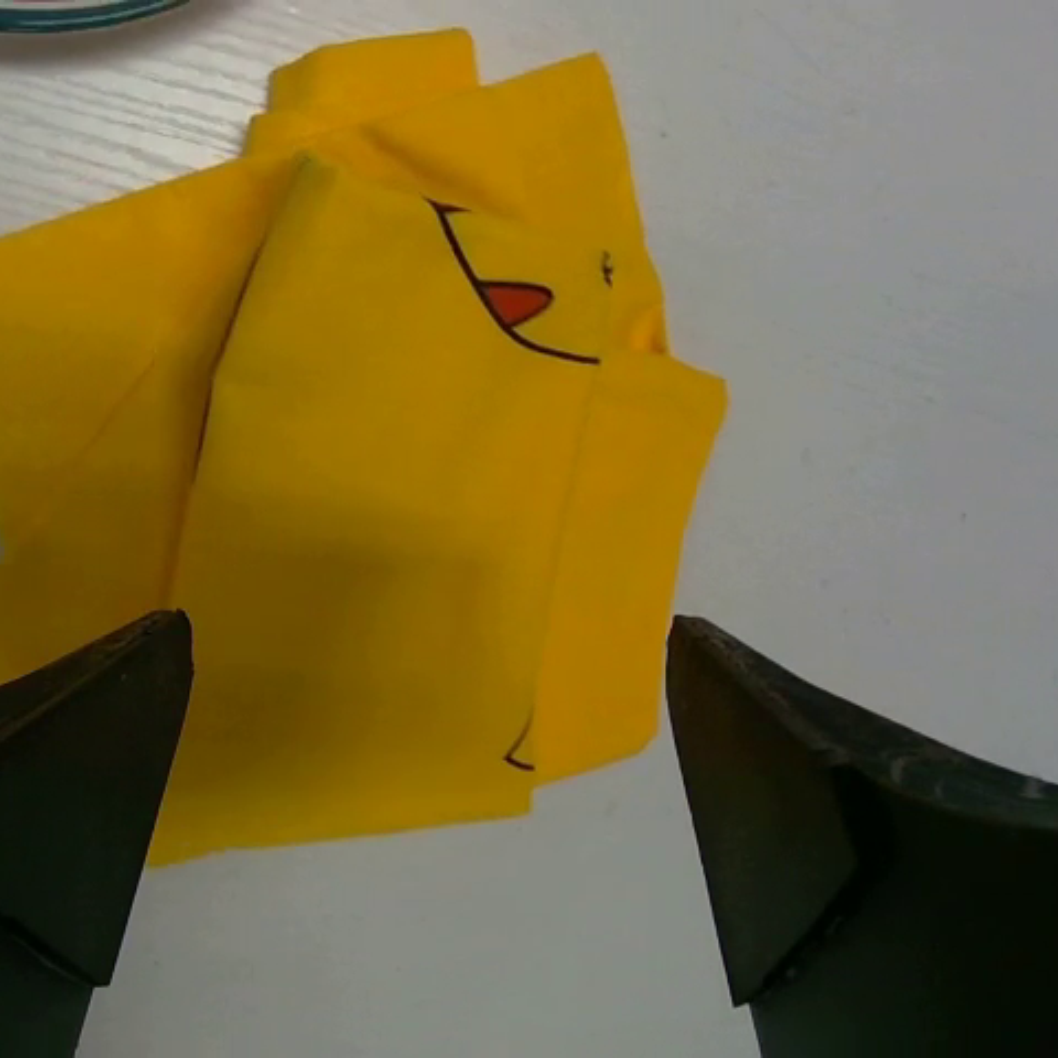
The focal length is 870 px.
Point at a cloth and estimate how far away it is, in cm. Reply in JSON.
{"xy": [336, 395], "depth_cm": 20.1}
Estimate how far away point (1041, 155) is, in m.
0.313
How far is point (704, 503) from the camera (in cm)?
30.7
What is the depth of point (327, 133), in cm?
21.6
